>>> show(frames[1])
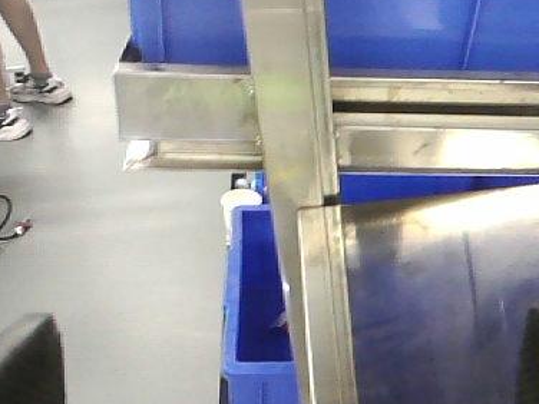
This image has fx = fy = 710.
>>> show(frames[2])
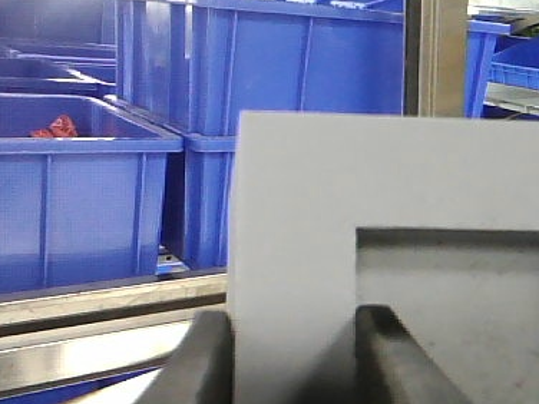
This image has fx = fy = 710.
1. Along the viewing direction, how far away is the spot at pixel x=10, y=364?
67.2 centimetres
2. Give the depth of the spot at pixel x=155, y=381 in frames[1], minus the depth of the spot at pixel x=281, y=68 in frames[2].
65.6 centimetres
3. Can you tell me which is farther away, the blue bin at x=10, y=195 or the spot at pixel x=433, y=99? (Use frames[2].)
The spot at pixel x=433, y=99
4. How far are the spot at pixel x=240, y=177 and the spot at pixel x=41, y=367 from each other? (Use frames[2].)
63.5 centimetres
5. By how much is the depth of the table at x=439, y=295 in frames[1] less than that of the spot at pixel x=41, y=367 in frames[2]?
17.8 centimetres
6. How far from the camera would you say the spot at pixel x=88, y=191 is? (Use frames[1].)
211.0 centimetres
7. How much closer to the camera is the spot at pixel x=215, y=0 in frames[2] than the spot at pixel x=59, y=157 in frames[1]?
151.1 centimetres
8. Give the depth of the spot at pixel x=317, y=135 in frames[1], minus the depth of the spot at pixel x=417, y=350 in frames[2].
50.2 centimetres
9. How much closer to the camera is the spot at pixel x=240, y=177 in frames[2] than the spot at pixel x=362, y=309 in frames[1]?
39.9 centimetres
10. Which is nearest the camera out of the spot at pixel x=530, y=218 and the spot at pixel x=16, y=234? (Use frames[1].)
The spot at pixel x=530, y=218
